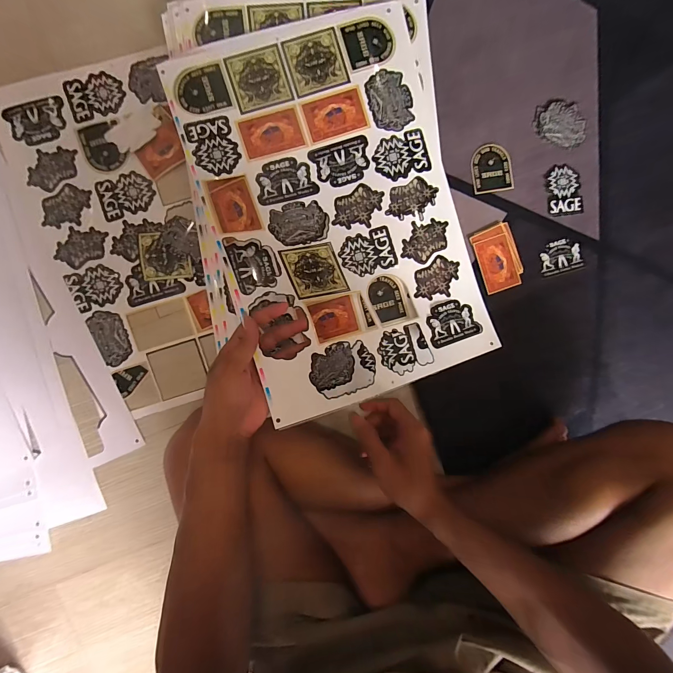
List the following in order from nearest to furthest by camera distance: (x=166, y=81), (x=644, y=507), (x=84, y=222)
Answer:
1. (x=644, y=507)
2. (x=166, y=81)
3. (x=84, y=222)

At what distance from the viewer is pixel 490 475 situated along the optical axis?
1.490 ft

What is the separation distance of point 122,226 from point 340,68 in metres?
0.364

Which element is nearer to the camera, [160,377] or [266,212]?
[266,212]

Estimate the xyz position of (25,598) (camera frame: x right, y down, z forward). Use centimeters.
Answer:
(-44.7, 37.7, 46.4)

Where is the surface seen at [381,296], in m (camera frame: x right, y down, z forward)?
(0.062, -0.055, 0.444)

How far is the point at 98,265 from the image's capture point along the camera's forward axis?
0.452m

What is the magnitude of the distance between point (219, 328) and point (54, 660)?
0.548 metres

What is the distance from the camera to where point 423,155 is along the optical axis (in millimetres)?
435

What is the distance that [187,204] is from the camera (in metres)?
0.457

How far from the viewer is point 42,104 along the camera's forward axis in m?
0.433

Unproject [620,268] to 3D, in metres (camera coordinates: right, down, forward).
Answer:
(0.434, -0.104, 0.492)

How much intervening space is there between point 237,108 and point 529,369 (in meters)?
0.556

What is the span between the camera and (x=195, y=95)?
16.21 inches

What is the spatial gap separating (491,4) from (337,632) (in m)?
0.851

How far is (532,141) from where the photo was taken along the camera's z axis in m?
0.480

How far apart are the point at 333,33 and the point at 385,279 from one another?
12.74 inches

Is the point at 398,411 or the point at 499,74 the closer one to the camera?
the point at 398,411

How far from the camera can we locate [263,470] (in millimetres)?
373

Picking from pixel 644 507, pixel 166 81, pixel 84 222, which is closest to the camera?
pixel 644 507

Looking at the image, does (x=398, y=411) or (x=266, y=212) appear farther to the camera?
(x=266, y=212)

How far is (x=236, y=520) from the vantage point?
0.335 metres

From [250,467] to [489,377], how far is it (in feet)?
1.287
